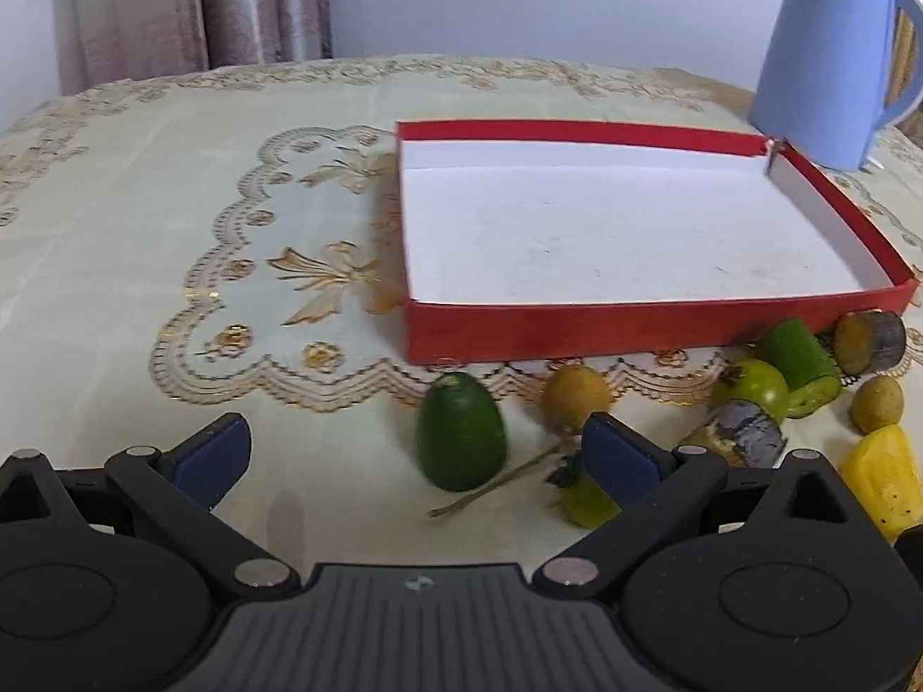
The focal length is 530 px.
Does the green fruit at pixel x=462, y=441 come in wider than 1cm? True or false?
=> True.
left or right: which way does the yellow fruit at pixel x=575, y=390 go to reach the blue kettle?
=> Right.
If the yellow fruit at pixel x=575, y=390 is the reference, is the blue kettle closer to the camera or farther away?
=> Farther.
Taking the blue kettle as the fixed target, in which direction, right or left, must the green fruit at pixel x=462, y=441 travel within the frame?
=> Right.
is the green fruit at pixel x=462, y=441 farther from the camera than the blue kettle or closer? one word please
=> Closer.
